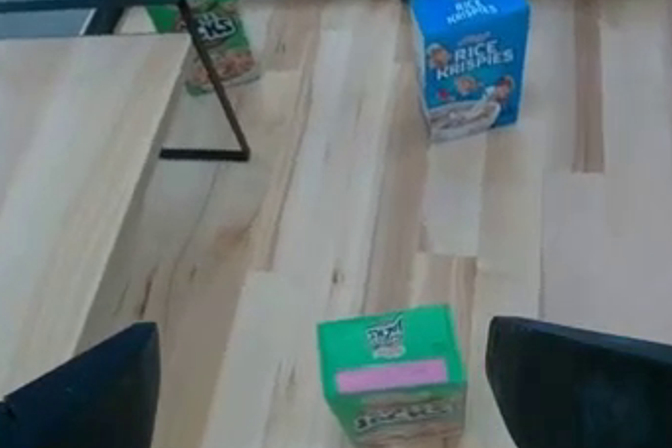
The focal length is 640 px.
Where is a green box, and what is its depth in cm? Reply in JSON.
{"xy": [392, 374], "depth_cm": 32.2}
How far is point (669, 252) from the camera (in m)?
0.443
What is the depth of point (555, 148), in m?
0.507
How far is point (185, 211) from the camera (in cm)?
56.4
